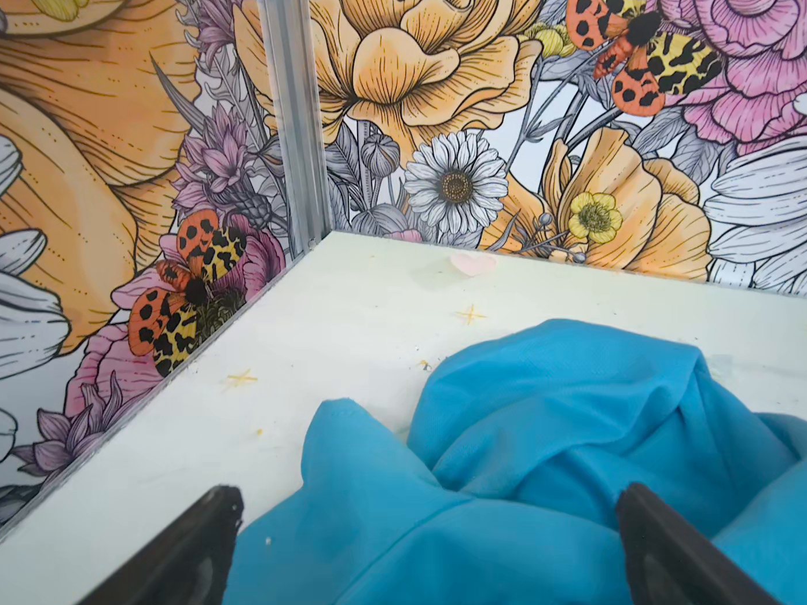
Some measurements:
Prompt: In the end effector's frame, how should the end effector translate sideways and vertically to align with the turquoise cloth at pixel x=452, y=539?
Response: It's 0.9 centimeters to the right and 4.4 centimeters down in the gripper's frame.

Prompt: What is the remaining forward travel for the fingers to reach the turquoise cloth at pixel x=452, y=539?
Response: That'd be 2.2 centimeters.

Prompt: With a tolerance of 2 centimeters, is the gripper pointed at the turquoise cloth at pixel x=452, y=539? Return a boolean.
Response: false

